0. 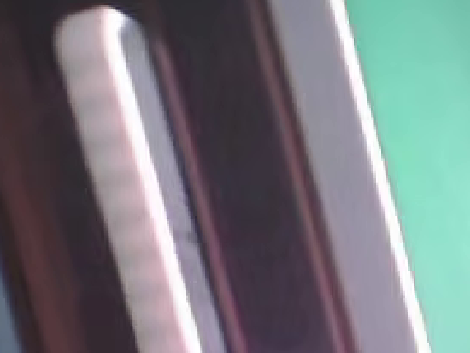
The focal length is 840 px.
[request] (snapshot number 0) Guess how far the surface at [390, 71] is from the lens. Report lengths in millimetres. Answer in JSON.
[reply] {"value_mm": 405}
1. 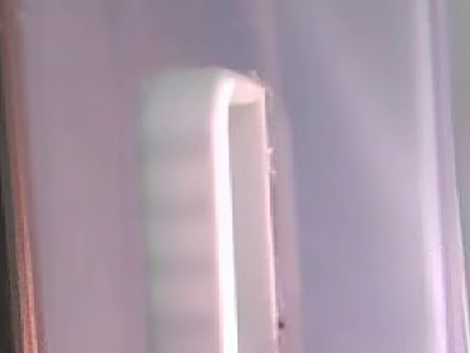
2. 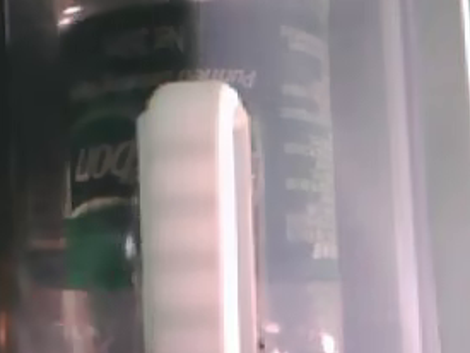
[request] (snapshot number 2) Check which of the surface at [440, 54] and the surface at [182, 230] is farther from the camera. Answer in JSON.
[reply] {"value": "surface at [440, 54]"}
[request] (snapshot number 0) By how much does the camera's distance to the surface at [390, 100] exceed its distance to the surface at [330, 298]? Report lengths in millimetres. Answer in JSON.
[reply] {"value_mm": 213}
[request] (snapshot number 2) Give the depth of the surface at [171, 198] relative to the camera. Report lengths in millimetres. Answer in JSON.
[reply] {"value_mm": 106}
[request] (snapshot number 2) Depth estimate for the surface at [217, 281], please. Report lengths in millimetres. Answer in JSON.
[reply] {"value_mm": 106}
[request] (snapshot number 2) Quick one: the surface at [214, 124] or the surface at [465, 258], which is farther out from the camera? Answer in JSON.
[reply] {"value": "surface at [465, 258]"}
